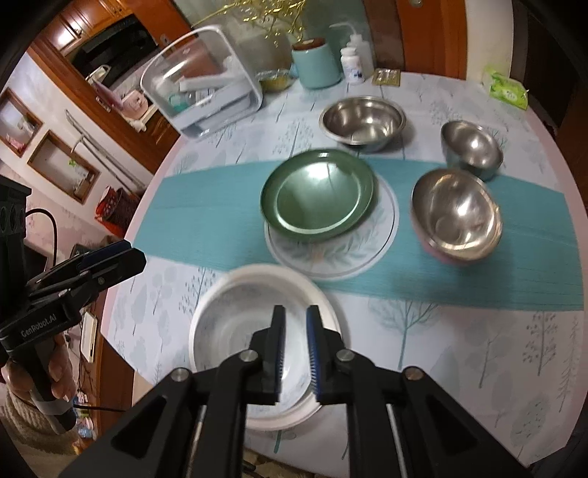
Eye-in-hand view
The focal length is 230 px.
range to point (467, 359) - 7.4 in
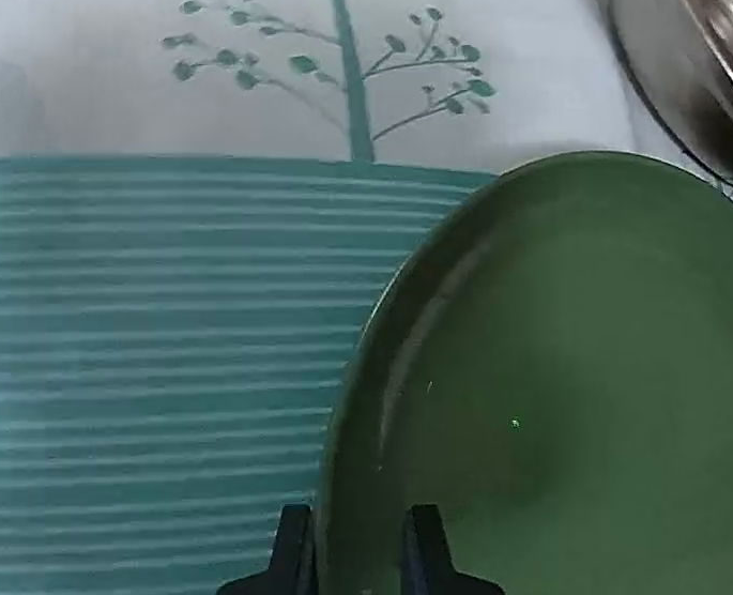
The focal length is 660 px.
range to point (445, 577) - 3.7 in
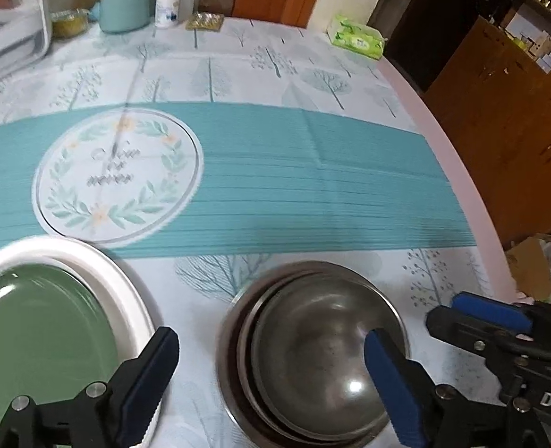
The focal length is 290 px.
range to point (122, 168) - 11.1 in
